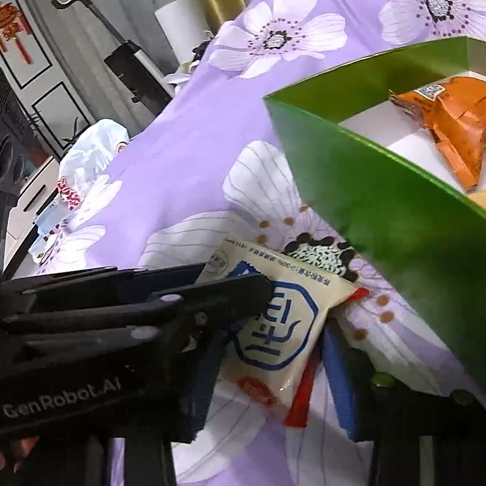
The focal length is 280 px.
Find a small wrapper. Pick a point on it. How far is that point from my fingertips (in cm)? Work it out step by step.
Where the fingertips would meet: pixel (276, 334), depth ≈ 12.9 cm
Small wrapper: pixel (268, 355), depth ≈ 11.2 cm
Forward = object depth − fingertip depth = 11.2 − 12.9 = -1.7 cm
Right of the fingertips ≈ -0.3 cm
Down from the fingertips ≈ 0.4 cm
Total distance = √(forward² + right² + down²) = √((-1.7)² + (-0.3)² + 0.4²) = 1.8 cm
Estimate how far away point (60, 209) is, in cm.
65.2
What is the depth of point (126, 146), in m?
0.334
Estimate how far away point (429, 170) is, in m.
0.152
